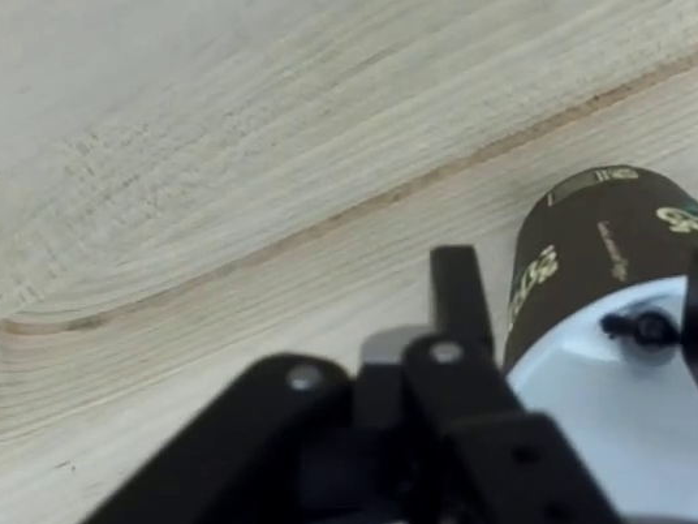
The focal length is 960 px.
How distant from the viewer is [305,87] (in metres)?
0.281

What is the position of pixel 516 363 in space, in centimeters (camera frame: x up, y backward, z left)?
(-2.1, -19.5, -3.4)

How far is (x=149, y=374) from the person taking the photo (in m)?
0.327

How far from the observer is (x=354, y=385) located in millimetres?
125

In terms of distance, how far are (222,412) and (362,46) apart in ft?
0.592

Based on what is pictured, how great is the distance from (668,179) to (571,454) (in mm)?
199

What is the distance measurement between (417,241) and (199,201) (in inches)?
2.70

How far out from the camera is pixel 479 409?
0.112 m

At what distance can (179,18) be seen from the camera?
0.904ft

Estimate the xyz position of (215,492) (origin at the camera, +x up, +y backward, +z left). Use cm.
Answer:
(-2.3, -9.9, 1.3)

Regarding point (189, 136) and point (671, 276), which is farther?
point (189, 136)

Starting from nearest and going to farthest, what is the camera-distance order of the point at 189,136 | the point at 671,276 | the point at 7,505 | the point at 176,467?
the point at 176,467 < the point at 671,276 < the point at 189,136 < the point at 7,505

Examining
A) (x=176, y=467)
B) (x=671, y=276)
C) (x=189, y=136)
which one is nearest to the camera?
(x=176, y=467)

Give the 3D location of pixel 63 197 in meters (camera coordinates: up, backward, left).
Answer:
(0.020, -0.303, 0.088)

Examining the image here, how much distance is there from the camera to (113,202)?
0.302m

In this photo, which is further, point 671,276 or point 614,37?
point 614,37

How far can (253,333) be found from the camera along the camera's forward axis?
31.7 centimetres

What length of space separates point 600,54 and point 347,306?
11.2 cm

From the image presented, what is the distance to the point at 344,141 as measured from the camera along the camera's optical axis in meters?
0.286

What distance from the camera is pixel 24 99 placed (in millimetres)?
290

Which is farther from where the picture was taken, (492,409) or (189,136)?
(189,136)

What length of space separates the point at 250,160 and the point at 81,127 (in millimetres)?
52

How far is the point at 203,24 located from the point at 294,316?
0.318ft
